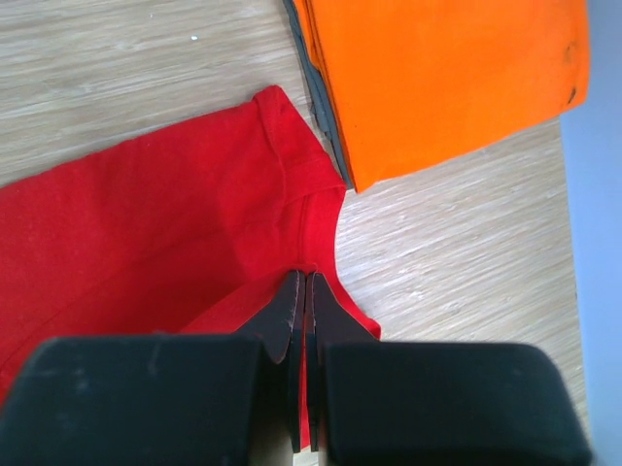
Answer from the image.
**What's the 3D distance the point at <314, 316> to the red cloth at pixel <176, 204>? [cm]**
It's about 18.2 centimetres.

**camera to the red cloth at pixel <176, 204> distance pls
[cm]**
It's 25.0 centimetres away.

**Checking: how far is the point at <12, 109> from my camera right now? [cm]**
Around 21.8 centimetres.

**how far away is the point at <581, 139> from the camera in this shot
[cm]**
35.0 centimetres.

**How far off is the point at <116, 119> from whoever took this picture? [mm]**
The camera is 235 millimetres from the point at <116, 119>.

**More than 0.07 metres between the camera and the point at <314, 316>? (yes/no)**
Yes.

